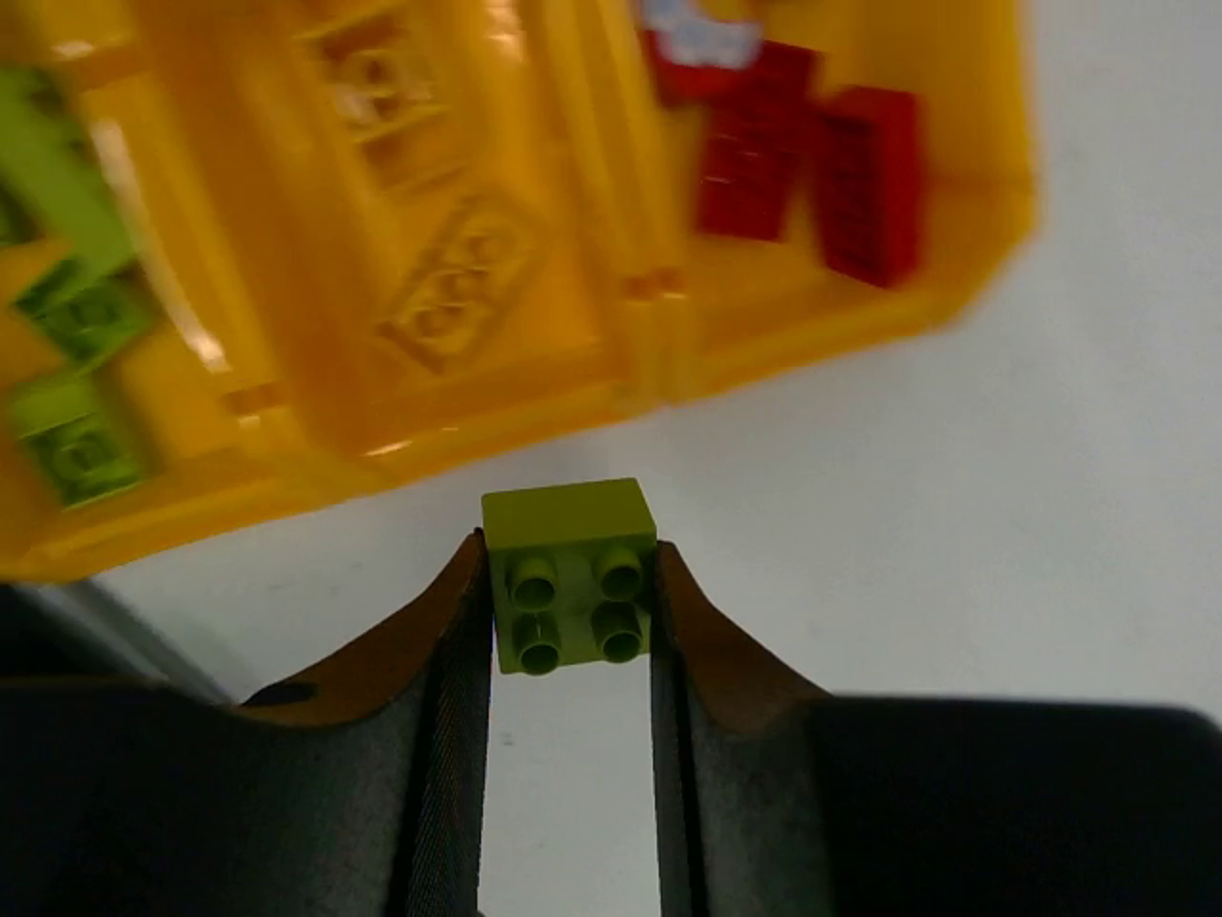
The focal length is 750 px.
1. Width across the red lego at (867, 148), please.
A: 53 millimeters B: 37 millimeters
B
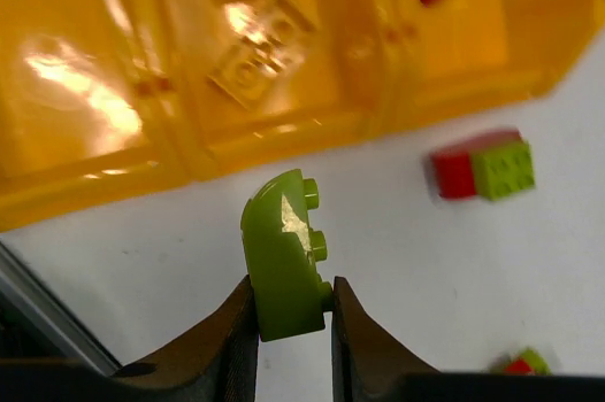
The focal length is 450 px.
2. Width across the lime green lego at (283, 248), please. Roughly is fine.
23 millimeters.
